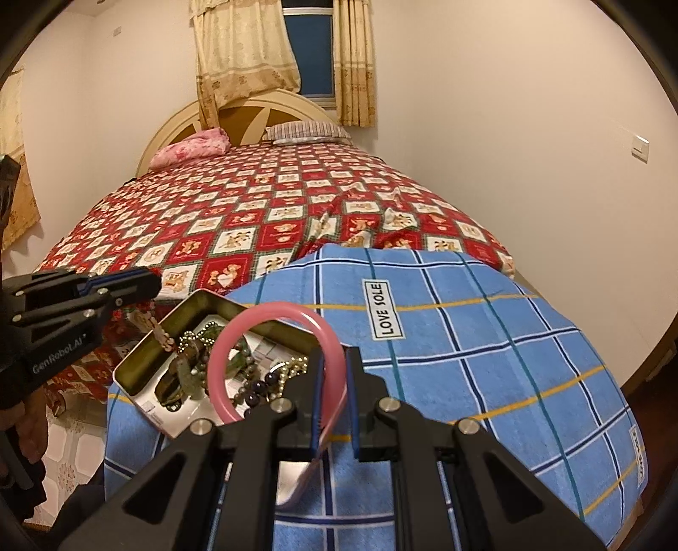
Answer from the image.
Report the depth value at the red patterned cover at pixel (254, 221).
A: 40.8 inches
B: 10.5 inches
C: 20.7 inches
C
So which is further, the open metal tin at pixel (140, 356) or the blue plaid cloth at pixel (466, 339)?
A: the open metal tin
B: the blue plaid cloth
B
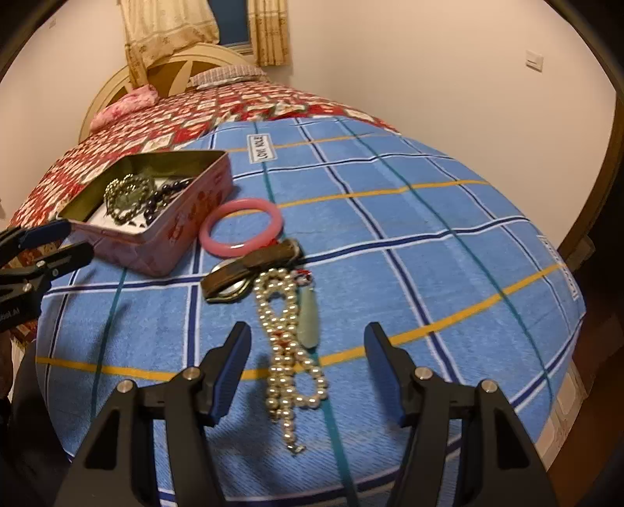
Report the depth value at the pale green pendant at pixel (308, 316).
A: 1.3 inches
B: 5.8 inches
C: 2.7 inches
B
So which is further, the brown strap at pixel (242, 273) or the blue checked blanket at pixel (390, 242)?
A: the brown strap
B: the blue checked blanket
B
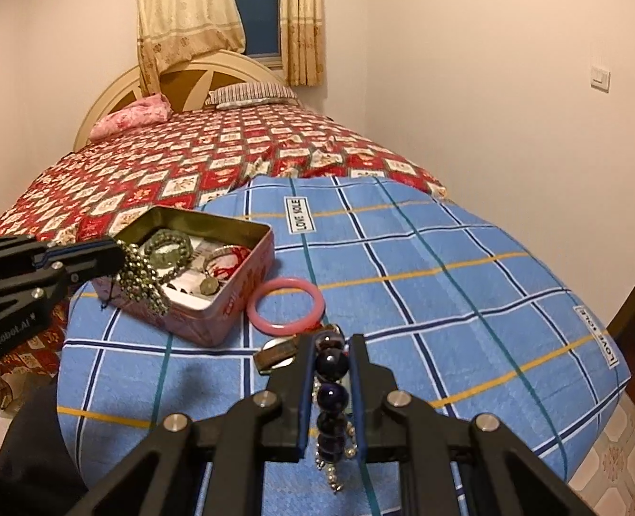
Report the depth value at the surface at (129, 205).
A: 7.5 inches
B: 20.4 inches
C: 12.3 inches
B
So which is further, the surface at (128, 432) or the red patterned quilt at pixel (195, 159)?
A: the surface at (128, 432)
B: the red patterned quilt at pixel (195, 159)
B
